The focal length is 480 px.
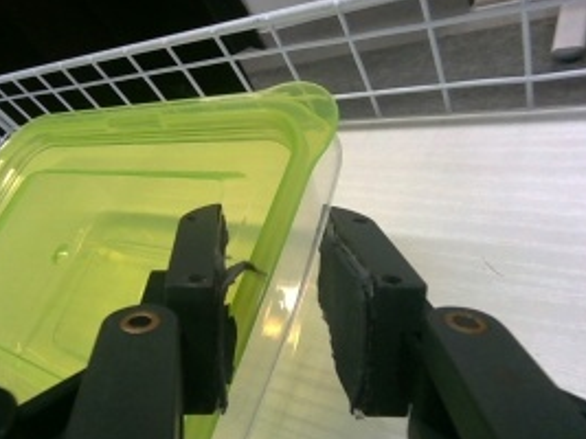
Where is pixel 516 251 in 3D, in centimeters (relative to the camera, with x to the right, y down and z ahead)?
(5.9, 0.9, 13.6)

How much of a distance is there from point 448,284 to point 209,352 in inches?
3.30

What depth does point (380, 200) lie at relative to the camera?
163 millimetres

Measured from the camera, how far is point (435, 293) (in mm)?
137

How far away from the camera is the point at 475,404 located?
5.8cm

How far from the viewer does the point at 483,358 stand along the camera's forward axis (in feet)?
0.21

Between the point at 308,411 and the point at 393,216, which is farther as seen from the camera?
the point at 393,216

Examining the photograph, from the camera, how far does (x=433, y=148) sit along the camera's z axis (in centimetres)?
16.7

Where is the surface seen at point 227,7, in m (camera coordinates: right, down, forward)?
(-0.199, -0.635, 1.413)

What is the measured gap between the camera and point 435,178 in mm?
159

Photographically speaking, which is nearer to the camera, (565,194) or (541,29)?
(565,194)

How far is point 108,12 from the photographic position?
4.098ft

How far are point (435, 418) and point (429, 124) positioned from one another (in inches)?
4.86

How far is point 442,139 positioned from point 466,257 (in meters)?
0.05

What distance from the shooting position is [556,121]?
155 millimetres

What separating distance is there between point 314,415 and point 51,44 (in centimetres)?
130.4

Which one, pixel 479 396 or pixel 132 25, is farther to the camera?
pixel 132 25
